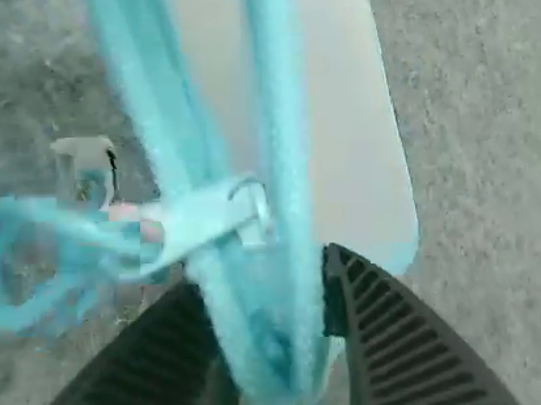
the surface at (447, 105) distance to camera:
35 cm
less depth (the surface at (39, 165) vs the surface at (257, 235)):
the surface at (257, 235)
the surface at (184, 224) depth:
10 cm
depth to the surface at (22, 8):
24 cm
the surface at (135, 365) camera distance:
10 cm
range to the surface at (205, 279):
10 cm
